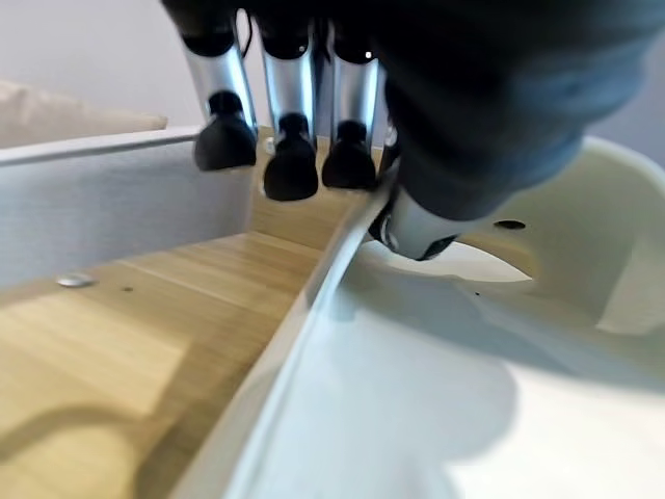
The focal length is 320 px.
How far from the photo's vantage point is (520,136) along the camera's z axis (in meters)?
0.061

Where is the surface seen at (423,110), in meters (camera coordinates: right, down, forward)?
(0.017, -0.032, 0.065)

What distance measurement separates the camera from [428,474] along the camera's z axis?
0.109 meters

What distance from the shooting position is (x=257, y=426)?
10.9 centimetres

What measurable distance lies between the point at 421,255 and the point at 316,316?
0.050 metres

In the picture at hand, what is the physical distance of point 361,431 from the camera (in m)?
0.117

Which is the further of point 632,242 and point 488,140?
point 632,242

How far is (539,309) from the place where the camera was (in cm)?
18.6

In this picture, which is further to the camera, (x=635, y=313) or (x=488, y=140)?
(x=635, y=313)

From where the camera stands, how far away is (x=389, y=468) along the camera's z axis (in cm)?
10.9

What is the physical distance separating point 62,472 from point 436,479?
0.131 meters

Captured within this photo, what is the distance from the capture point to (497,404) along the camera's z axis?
0.130 m

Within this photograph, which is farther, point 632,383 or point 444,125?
point 632,383

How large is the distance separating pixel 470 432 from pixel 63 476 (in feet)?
0.485

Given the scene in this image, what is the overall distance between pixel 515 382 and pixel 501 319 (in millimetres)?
43

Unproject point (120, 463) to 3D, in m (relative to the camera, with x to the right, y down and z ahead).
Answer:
(-0.082, 0.073, 0.123)

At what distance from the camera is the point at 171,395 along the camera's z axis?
154 millimetres

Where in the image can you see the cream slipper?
(437,374)
